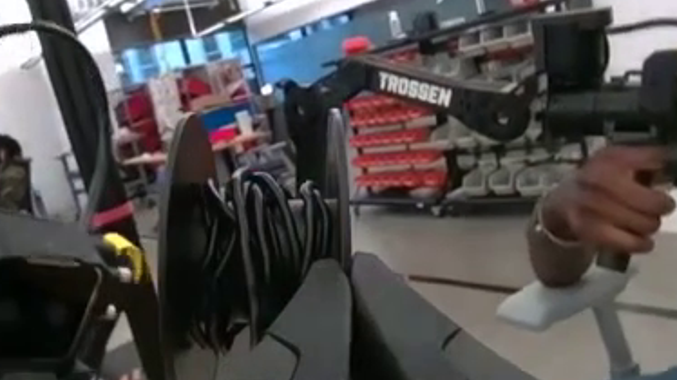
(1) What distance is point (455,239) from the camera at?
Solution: 369 cm
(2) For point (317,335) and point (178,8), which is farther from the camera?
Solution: point (178,8)
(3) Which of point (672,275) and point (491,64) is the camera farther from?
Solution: point (491,64)
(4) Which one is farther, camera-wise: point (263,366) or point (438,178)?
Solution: point (438,178)
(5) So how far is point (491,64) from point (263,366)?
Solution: 379 cm
